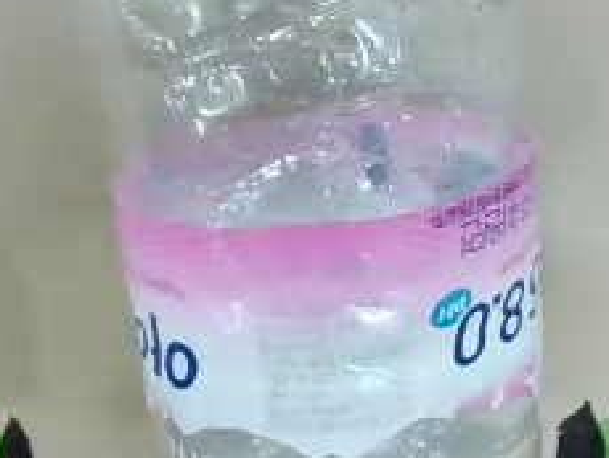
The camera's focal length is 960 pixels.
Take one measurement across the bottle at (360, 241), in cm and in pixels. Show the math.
True size ≈ 5.1 cm
Opposite edges: (128, 276), (536, 215)
Apparent size = sqrt((536 - 128)^2 + (276 - 215)^2) = 413 px
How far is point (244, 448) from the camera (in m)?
0.115
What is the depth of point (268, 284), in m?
0.106
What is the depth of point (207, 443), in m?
0.117
